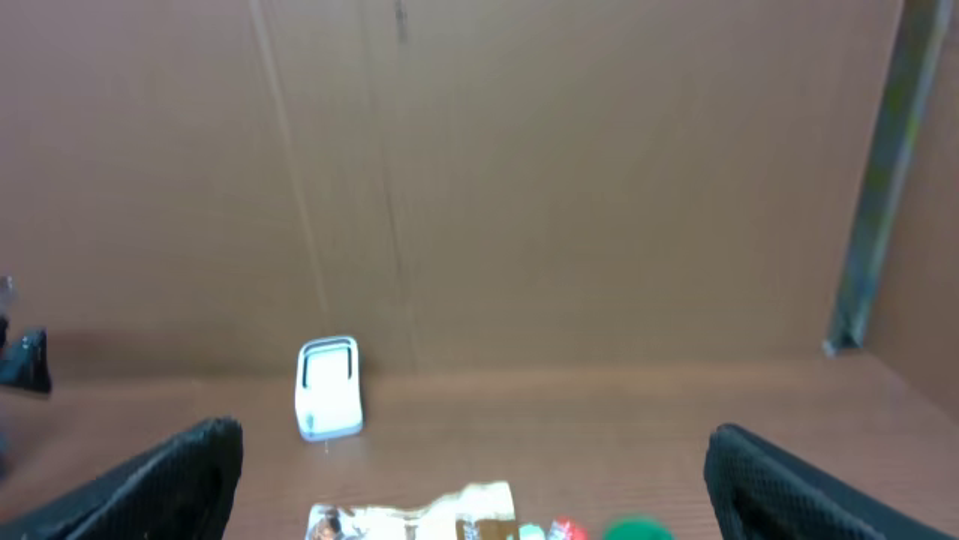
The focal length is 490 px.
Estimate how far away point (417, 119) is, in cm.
67.8
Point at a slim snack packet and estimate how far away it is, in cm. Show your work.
Location: (471, 515)
Endpoints: (312, 510), (513, 510)
Apparent size = 513 - 312 = 201 px
True size ~ 22.1 cm
Depth = focal length * true size / apparent size = 490 * 22.1 / 201 = 53.9 cm
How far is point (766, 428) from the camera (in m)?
0.630
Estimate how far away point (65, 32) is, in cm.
67.9
